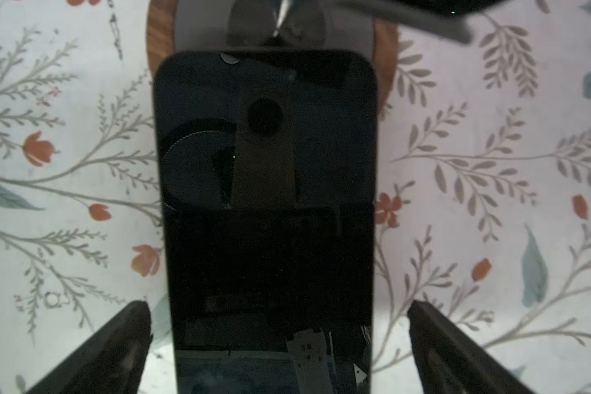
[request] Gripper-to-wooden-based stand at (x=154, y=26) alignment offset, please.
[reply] To aim the arm at the wooden-based stand at (x=154, y=26), jog it 4.4 cm left and 8.2 cm up.
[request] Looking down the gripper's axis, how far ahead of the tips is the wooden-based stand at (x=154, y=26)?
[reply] Along the gripper's pointing direction, the wooden-based stand at (x=154, y=26) lies ahead of the fingertips by 4.8 cm.
